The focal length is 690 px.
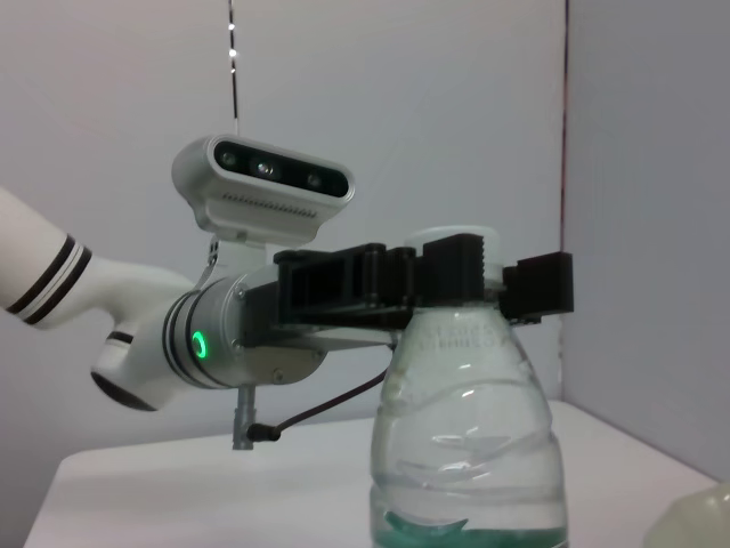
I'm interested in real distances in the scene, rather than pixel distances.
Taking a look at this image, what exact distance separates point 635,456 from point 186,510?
43.8 centimetres

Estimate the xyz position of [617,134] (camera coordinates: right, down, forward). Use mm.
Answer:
(265, -153, 751)

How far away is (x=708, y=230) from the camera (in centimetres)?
63.2

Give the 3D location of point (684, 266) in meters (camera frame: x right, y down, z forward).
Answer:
(0.298, -0.008, 0.665)

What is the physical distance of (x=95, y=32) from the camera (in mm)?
707

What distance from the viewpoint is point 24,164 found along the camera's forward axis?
70.7 centimetres

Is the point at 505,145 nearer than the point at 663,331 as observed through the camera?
No

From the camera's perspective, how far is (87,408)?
755mm

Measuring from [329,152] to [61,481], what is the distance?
0.435 metres

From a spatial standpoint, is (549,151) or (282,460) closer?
(282,460)

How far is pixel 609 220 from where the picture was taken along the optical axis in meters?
0.775

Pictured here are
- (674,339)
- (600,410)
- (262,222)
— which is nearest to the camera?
(262,222)

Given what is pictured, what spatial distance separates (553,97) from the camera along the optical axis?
2.774ft

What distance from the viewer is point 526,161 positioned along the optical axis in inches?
33.41

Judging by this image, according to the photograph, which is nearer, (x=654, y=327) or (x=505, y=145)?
(x=654, y=327)

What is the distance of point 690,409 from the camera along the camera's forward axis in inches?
26.34

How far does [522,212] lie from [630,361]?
0.723 ft

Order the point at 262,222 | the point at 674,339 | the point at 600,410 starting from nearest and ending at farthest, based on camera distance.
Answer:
1. the point at 262,222
2. the point at 674,339
3. the point at 600,410

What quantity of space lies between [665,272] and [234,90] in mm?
486

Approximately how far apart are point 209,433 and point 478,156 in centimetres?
45.3

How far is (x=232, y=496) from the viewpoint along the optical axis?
62.5cm

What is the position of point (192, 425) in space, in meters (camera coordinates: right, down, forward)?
(-0.204, 0.170, 0.788)

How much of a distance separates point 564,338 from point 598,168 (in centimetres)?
22.4
